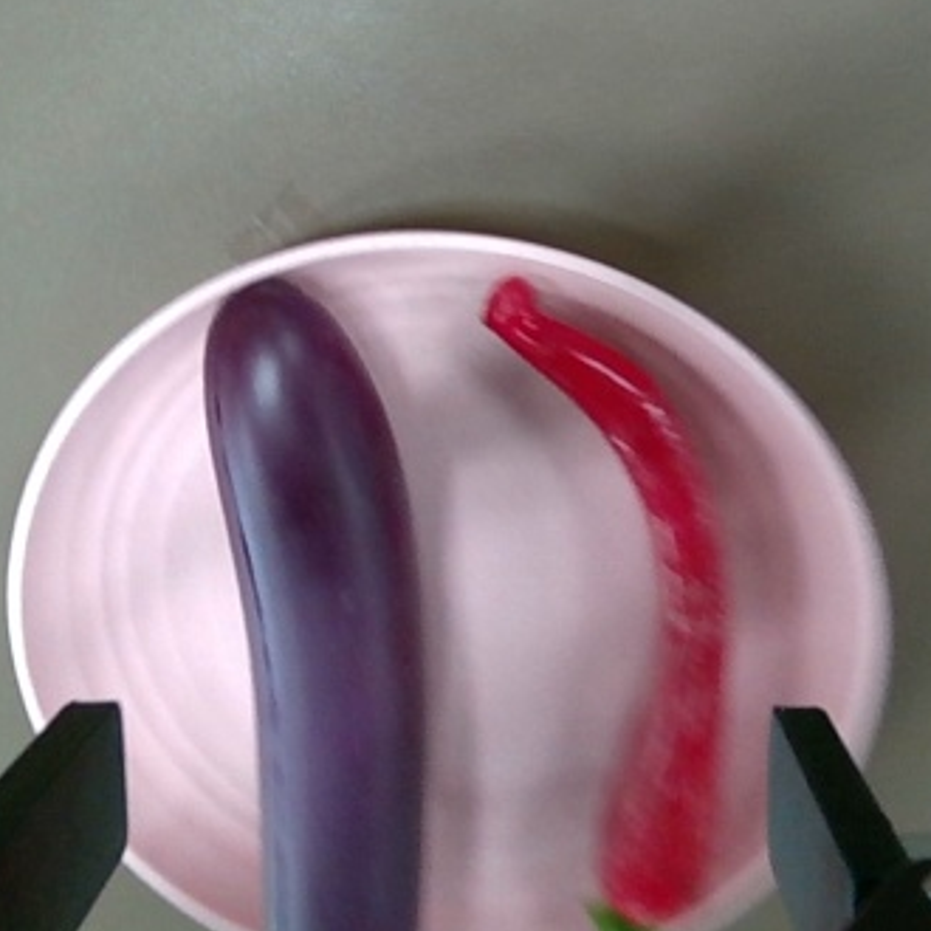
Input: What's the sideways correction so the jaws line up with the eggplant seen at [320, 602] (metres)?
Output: Something like 0.032 metres left.
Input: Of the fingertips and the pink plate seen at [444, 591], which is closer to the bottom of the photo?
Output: The fingertips are nearer the bottom of the photo than the pink plate seen at [444, 591].
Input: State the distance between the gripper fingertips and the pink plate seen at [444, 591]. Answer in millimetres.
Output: Close to 103 millimetres.
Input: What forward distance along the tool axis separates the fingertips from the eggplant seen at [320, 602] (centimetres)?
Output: Close to 6.8 centimetres.
